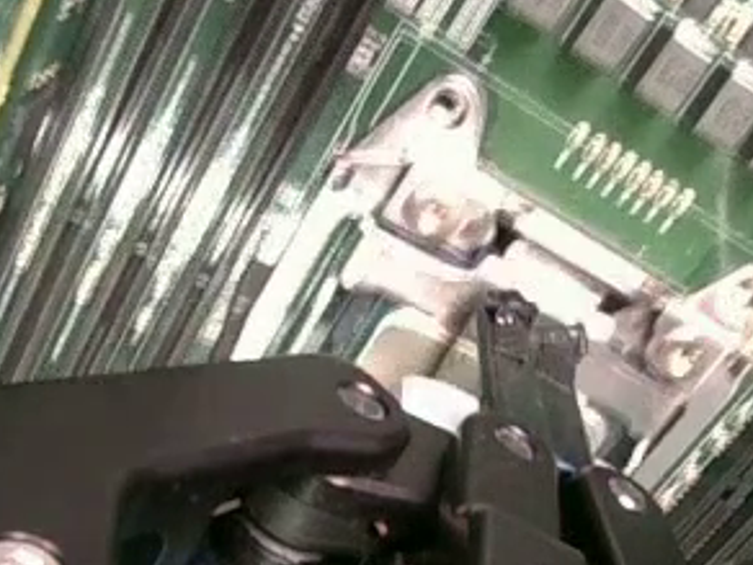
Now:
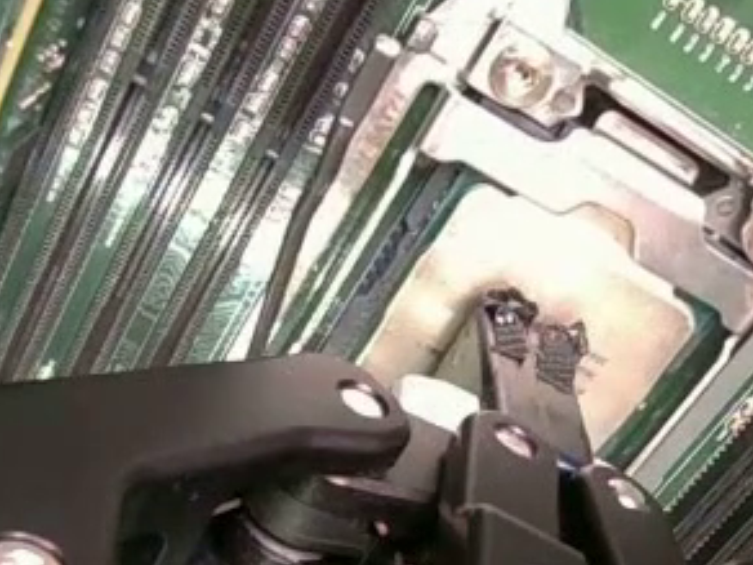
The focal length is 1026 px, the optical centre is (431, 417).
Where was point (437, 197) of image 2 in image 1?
[359, 318]
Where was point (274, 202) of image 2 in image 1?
[206, 323]
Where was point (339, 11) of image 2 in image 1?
[262, 152]
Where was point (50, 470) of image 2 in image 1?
on the gripper
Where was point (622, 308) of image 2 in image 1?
hidden
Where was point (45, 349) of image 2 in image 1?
out of view
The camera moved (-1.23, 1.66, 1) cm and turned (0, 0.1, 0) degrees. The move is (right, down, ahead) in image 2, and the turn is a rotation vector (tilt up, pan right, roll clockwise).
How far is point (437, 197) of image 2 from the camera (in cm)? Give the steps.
In image 1: (359, 318)
Lens distortion: small
Without the rotation = (359, 318) rotated by (0, -0.1, 0) degrees = (357, 318)
Shift in y = 318 - 197 = 121 px
Pixels from centre = 318 - 417 = -99 px
Depth = (focal length * move down - pixels from centre * move ahead) / shift = (1026 * 1.66 - (-99) * 1) / 121 = (1703.16 - (-99)) / 121 = 1802.16 / 121 = 14.9 cm
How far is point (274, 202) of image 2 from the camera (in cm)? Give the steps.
In image 1: (206, 323)
Lens distortion: small
Without the rotation = (206, 323) rotated by (0, -0.1, 0) degrees = (204, 323)
Shift in y = 323 - 202 = 121 px
Pixels from centre = 323 - 417 = -94 px
Depth = (focal length * move down - pixels from centre * move ahead) / shift = (1026 * 1.66 - (-94) * 1) / 121 = (1703.16 - (-94)) / 121 = 1797.16 / 121 = 14.9 cm
